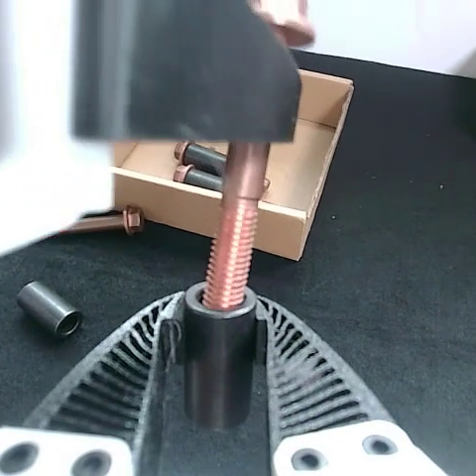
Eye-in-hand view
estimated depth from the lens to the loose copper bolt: 30.1 centimetres
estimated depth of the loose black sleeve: 24.8 centimetres
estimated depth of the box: 33.0 centimetres
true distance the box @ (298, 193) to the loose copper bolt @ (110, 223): 13.6 centimetres
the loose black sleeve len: 3.8 centimetres
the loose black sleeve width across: 1.8 centimetres
